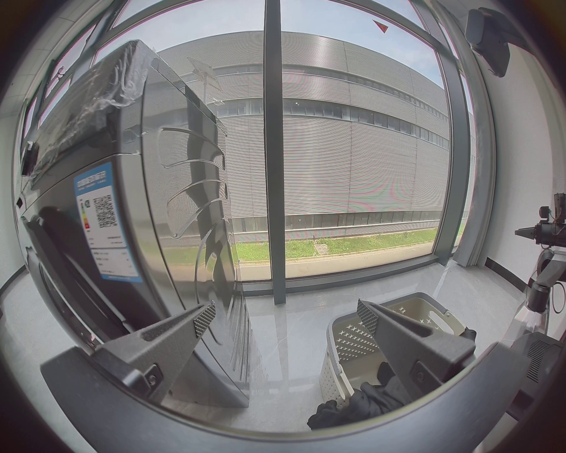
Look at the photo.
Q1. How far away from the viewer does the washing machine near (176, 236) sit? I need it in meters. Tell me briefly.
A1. Its depth is about 0.161 m.

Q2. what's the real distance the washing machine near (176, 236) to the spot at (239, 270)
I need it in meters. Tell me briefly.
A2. That's roughly 0.402 m.

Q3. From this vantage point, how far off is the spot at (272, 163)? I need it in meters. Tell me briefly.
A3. I'd say 0.565 m.

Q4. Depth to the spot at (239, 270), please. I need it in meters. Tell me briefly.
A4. Roughly 0.534 m.

